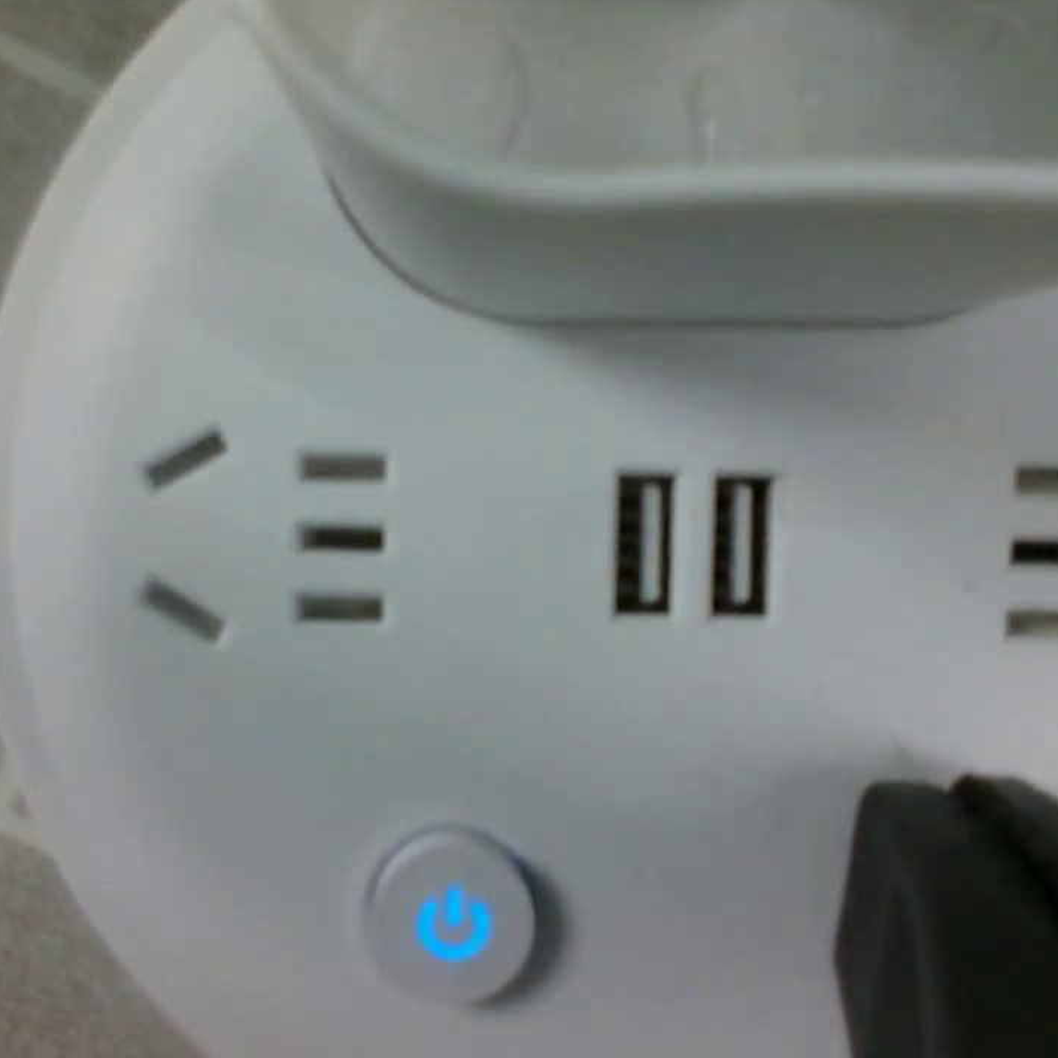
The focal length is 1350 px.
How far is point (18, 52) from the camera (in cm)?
14.2
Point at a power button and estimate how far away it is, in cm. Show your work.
Location: (446, 911)
Endpoints: (450, 828), (450, 1003)
Apparent size = 1003 - 828 = 175 px
Actual size: about 1.6 cm
Distance from the camera = focal length * actual size / apparent size = 1350 * 1.6 / 175 = 12.3 cm
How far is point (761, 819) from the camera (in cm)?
12.2
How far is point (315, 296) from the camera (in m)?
0.118
